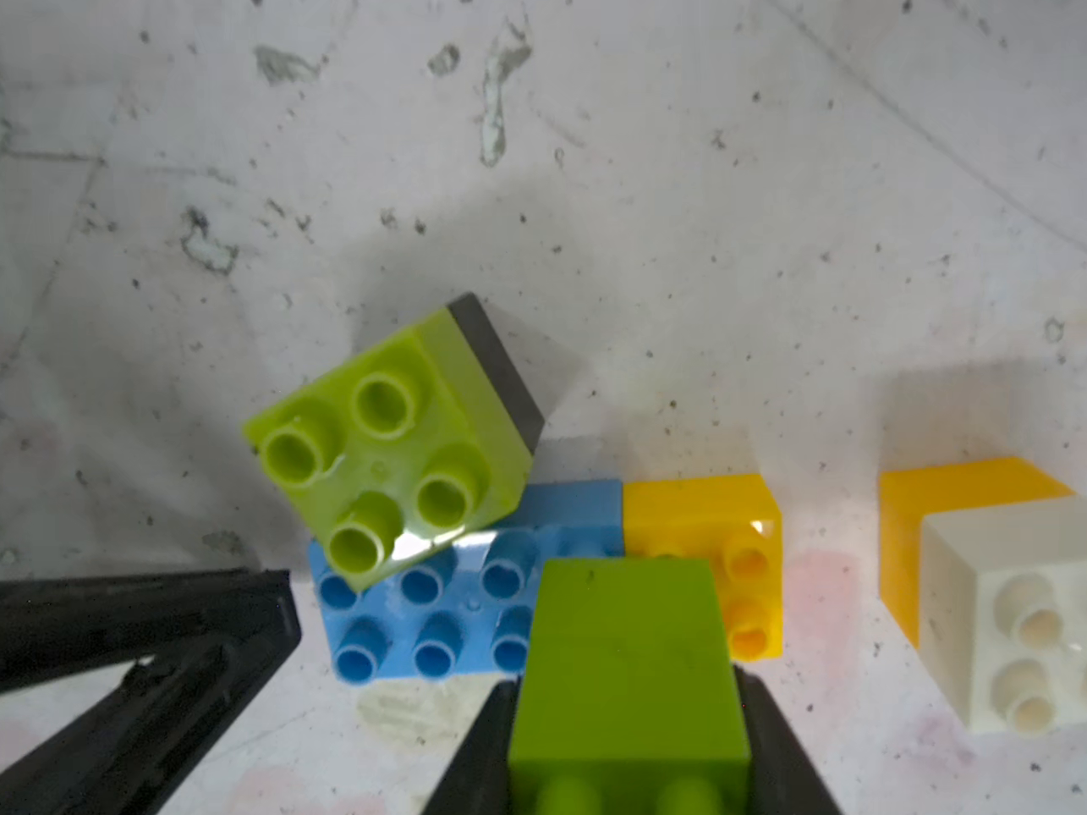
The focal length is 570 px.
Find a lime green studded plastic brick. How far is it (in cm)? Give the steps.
Position in the image: (630, 752)
Endpoints: (513, 732), (744, 732)
Size in pixels = 744 - 513 = 231 px
Real size ≈ 3.2 cm
Distance from the camera = focal length · real size / size in pixels = 570 · 3.2 / 231 = 7.9 cm
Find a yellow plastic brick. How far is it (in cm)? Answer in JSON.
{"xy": [715, 520], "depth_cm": 11.7}
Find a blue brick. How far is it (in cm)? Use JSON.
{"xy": [444, 619], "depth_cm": 11.8}
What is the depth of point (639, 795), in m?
0.075
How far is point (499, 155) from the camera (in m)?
0.113
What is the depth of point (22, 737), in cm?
15.1
